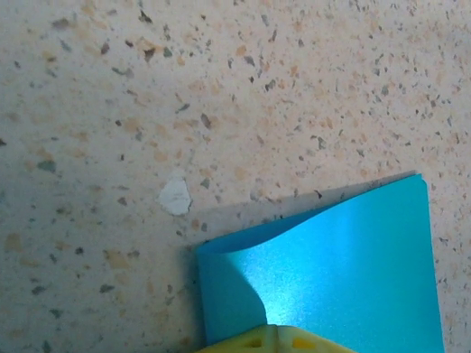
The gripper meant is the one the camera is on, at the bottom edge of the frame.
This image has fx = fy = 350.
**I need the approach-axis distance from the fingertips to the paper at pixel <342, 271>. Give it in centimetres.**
around 1.9 centimetres

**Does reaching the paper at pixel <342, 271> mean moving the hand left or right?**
right

